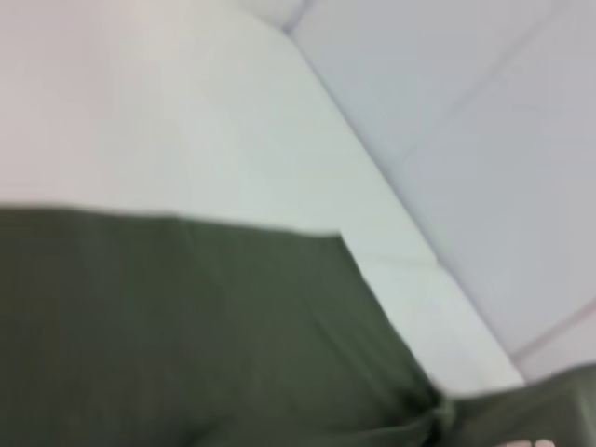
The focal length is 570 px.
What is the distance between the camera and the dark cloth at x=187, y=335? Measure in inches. About 16.5 in.
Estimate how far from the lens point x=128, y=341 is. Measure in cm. Close to 37.8 cm.
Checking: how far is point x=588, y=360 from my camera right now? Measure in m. 0.791 m from the camera.
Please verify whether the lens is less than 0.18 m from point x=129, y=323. no
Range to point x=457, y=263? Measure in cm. Somewhere near 91.2 cm.
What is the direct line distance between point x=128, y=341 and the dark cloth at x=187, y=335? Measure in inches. Roughly 2.0 in.
